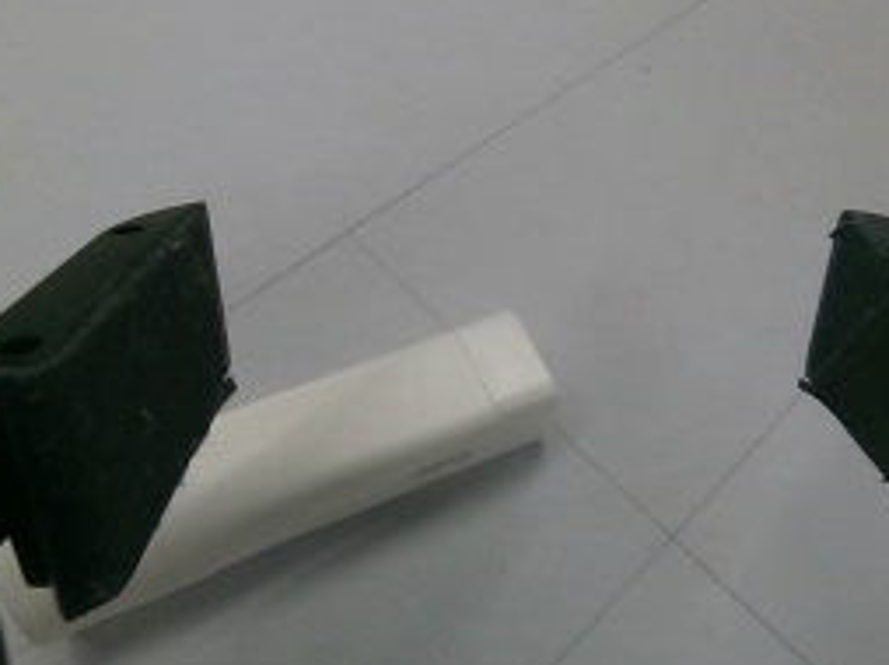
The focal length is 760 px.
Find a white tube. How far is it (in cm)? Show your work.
Pixel: (306, 456)
Endpoints: (242, 409), (294, 532)
Span in pixels = √((294 − 242)² + (532 − 409)²) = 134 px
Actual span ≈ 2.1 cm
Distance = focal length × actual span ÷ span in pixels = 760 × 2.1 ÷ 134 = 11.9 cm
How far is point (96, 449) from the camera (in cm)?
7.3
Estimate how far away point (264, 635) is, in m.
0.123
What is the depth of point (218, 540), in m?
0.116
